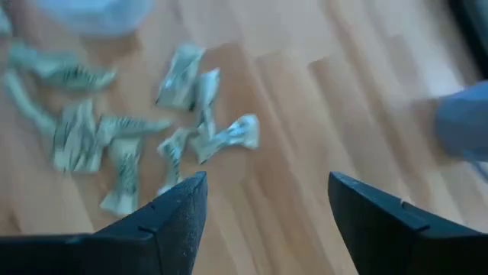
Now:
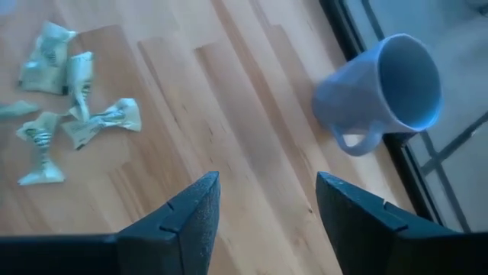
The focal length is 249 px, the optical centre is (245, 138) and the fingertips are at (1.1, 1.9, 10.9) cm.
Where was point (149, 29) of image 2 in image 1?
[266, 43]
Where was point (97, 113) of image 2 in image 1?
[221, 130]
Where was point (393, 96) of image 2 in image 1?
out of view
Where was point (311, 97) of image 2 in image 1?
[433, 116]
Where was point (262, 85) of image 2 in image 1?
[379, 104]
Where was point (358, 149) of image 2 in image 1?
out of view
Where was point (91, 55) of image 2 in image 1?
[217, 73]
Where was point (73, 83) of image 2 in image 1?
[202, 101]
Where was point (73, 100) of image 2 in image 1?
[201, 117]
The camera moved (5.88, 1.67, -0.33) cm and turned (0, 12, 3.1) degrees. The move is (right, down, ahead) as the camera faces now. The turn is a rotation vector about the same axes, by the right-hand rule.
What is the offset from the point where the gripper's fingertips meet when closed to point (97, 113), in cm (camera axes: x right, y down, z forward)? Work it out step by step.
In image 1: (221, 130)
Lens distortion: small
With the camera's turn undone = (221, 130) rotated by (0, -12, -3.1) degrees = (166, 132)
Disparity in x = 166 - 97 = 69 px
Pixels from centre = 166 - 245 = -79 px
Depth = (focal length * move right - pixels from centre * move ahead) / disparity = (249 * 5.88 - (-79) * (-0.33)) / 69 = (1464.12 - 26.07) / 69 = 1438.05 / 69 = 20.8 cm
Right of the camera: about -12.6 cm
Down from the camera: about -2.1 cm
Offset = (right, down, depth) - fingertips = (-12.6, -2.1, 20.8) - (1.1, 1.9, 10.9) = (-13.7, -4.0, 9.9) cm
Is that point where the fingertips would close? no
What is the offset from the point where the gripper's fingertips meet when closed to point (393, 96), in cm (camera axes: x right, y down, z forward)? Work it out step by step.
In image 1: out of view, so can't triangulate
Depth by eye: about 26.3 cm
Right of the camera: about 15.8 cm
Down from the camera: about -4.4 cm
Offset = (right, down, depth) - fingertips = (15.8, -4.4, 26.3) - (1.1, 1.9, 10.9) = (14.7, -6.3, 15.4) cm
Is that point where the fingertips would close? no
